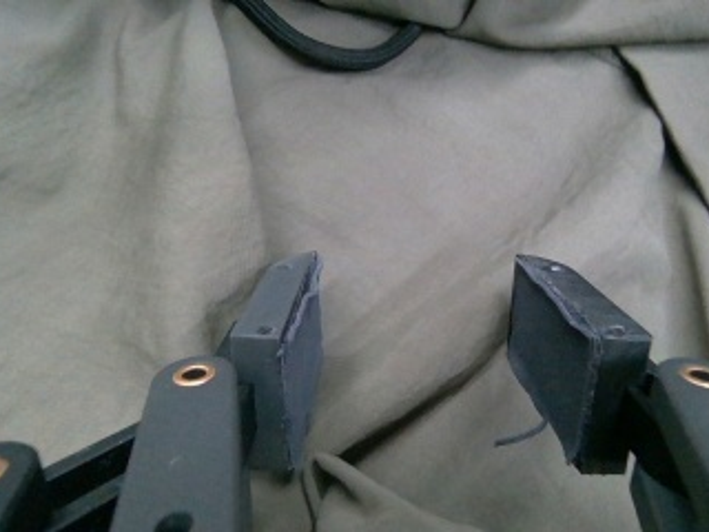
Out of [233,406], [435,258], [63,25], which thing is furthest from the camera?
[63,25]

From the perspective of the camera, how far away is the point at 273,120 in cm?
12.8

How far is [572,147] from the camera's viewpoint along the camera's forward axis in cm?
14.4

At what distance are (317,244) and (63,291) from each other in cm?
6.4

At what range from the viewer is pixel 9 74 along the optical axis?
132 mm

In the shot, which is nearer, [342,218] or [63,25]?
[342,218]

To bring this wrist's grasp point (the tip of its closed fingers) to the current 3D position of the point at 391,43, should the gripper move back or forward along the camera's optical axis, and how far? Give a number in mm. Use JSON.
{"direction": "forward", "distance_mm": 42}

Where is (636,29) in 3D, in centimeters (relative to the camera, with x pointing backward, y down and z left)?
(-16.5, -8.4, -10.0)

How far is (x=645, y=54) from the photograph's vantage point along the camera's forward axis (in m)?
0.169

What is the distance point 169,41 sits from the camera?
0.140 meters

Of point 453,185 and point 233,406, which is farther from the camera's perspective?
point 453,185

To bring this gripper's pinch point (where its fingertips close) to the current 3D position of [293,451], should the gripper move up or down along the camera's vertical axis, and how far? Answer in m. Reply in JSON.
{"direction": "down", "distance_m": 0.022}

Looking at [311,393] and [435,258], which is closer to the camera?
[311,393]

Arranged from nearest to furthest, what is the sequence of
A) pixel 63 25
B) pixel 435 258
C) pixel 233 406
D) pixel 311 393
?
pixel 233 406, pixel 311 393, pixel 435 258, pixel 63 25

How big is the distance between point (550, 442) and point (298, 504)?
5.2cm

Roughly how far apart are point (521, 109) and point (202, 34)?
9.5cm

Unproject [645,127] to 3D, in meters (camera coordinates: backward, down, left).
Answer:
(-0.155, -0.046, -0.097)

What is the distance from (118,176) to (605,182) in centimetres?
12.9

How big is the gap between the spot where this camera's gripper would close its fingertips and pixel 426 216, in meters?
0.021

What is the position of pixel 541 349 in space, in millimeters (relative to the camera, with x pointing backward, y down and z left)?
(-85, 15, -34)

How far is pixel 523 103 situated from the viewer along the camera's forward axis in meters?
0.151

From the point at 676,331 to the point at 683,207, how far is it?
45mm

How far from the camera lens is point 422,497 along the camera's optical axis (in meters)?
0.092

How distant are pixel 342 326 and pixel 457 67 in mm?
102

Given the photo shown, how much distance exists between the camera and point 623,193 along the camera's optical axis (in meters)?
0.133

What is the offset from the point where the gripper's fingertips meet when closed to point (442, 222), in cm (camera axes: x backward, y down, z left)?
(-0.5, -1.8, -0.7)

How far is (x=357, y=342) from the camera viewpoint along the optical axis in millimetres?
99
